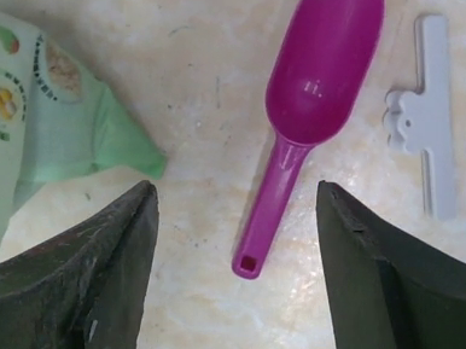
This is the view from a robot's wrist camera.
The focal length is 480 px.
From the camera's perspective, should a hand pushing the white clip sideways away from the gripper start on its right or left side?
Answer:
left
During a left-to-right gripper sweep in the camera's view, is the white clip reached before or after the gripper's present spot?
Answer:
after
